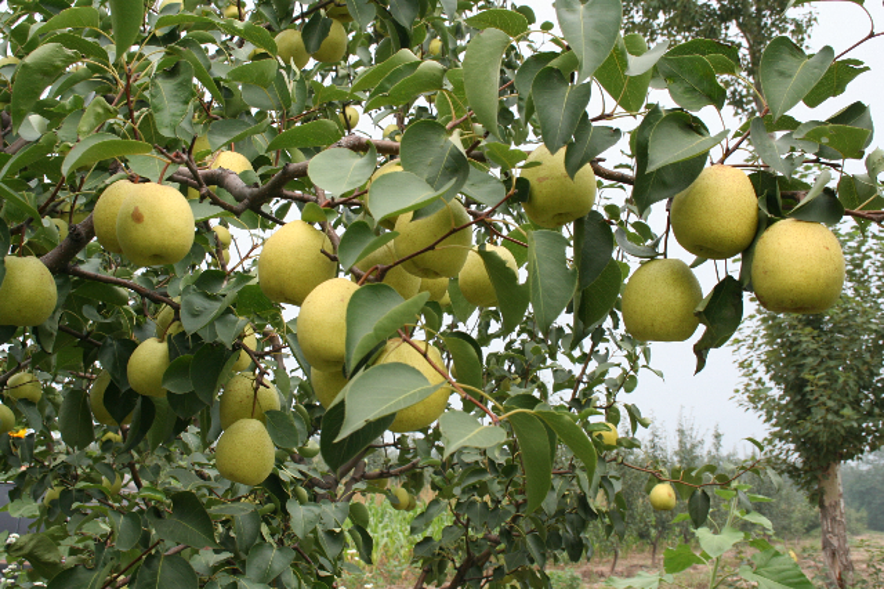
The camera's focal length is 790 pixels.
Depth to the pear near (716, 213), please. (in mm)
~717 mm
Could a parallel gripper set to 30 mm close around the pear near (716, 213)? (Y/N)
N
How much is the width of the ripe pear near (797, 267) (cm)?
~8.1 cm
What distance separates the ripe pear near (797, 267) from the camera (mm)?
~690 mm
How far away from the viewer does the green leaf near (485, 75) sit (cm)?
~64.6 cm
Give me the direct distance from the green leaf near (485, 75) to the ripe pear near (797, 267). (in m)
~0.318 m
